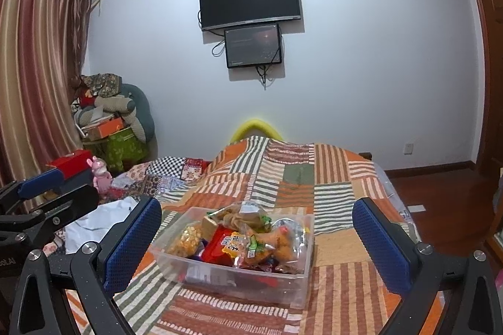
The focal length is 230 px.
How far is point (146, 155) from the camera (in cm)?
196.4
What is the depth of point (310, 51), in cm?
152.3
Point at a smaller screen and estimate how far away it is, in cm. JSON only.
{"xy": [253, 47], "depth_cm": 150.2}
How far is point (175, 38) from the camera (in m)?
1.646
